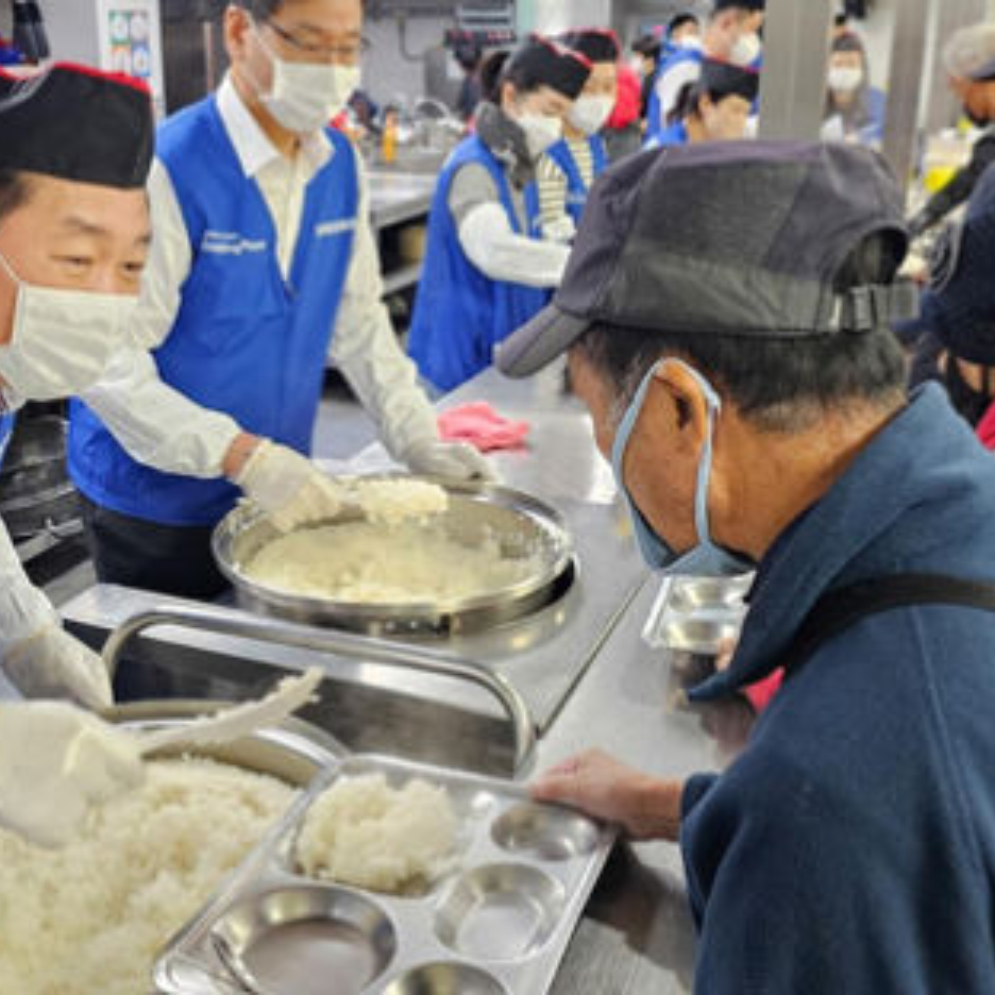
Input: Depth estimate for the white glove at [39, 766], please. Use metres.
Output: 1.214
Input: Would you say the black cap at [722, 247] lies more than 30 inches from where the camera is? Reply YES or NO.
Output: YES
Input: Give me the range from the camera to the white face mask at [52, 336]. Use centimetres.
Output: 135.0
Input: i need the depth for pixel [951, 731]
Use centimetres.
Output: 88.4
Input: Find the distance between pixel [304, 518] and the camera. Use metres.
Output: 1.830
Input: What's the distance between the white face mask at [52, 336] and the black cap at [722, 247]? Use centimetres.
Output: 60.5
